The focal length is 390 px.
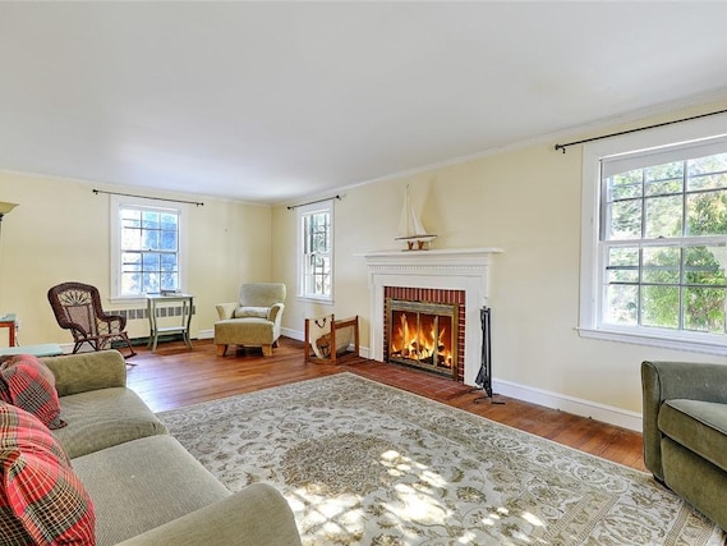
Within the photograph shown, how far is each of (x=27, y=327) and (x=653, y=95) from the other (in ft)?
22.0

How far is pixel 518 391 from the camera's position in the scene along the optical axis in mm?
3444

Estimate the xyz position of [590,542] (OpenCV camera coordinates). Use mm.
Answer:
(965, 1142, 1606)

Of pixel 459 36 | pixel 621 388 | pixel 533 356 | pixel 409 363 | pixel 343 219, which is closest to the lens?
pixel 459 36

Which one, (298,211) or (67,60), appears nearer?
(67,60)

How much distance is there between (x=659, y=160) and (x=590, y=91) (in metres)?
0.78

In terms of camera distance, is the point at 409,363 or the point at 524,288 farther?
the point at 409,363

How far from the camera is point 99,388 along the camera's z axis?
228cm

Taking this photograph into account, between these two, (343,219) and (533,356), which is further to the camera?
(343,219)

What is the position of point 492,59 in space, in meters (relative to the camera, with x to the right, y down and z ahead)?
(0.71, -1.17, 2.09)

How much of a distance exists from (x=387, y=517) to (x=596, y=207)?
2637mm

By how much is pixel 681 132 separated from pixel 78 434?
383cm

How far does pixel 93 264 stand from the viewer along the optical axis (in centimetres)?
528

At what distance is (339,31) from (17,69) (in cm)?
194

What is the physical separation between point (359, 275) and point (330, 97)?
2860 millimetres

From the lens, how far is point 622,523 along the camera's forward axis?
5.63 feet

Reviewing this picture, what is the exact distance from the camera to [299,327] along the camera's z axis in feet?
20.6

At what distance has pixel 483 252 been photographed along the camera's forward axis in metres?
3.61

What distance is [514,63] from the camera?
83.9 inches

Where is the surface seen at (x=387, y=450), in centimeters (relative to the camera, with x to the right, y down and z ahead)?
(15, 111, 240)

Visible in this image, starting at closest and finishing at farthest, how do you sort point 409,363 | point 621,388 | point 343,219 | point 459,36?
point 459,36 < point 621,388 < point 409,363 < point 343,219

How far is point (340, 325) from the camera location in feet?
16.0

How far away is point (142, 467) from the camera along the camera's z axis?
4.61 feet
